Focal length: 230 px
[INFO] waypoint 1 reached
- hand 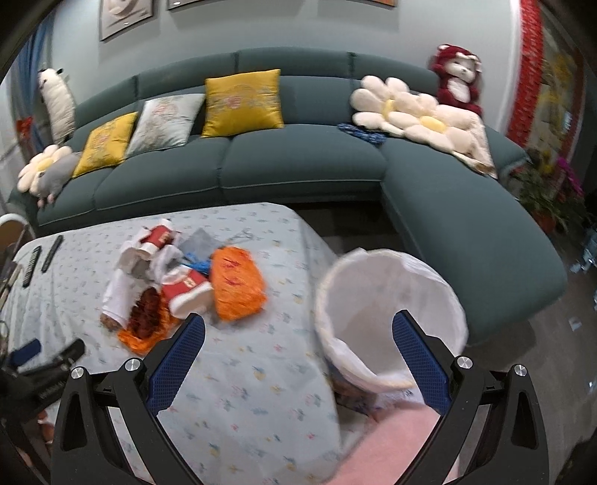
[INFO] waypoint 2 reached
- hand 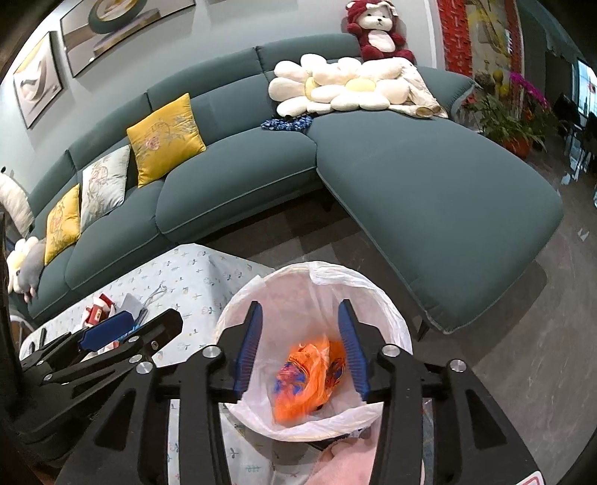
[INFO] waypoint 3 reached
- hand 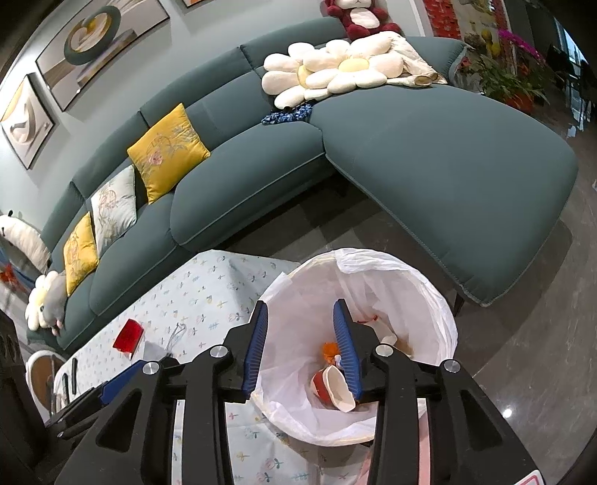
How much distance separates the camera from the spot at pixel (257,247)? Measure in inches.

43.3

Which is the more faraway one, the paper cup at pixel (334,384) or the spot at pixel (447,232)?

spot at pixel (447,232)

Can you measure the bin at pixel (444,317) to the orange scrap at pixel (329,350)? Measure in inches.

9.8

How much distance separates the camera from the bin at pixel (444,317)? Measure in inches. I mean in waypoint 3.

8.3

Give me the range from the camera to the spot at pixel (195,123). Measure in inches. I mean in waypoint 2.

39.1

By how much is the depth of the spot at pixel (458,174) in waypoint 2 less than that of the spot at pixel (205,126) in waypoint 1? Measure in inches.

21.0

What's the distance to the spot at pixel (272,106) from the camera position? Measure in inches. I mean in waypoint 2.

44.1

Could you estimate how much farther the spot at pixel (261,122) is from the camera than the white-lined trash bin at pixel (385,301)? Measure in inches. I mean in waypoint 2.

33.5

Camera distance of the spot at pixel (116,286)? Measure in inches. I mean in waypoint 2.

18.2

